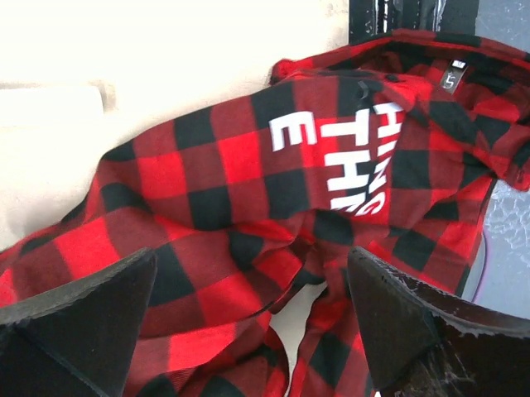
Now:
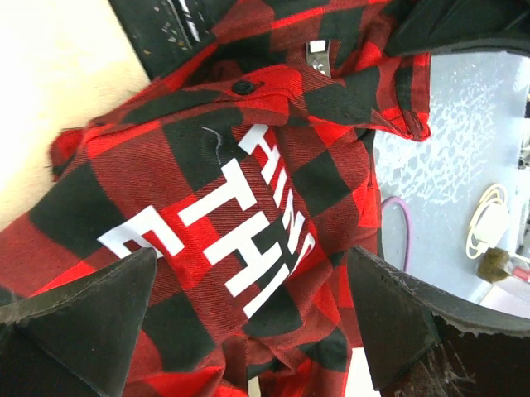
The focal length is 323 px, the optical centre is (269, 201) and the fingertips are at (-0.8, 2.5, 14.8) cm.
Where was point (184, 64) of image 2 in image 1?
[367, 42]
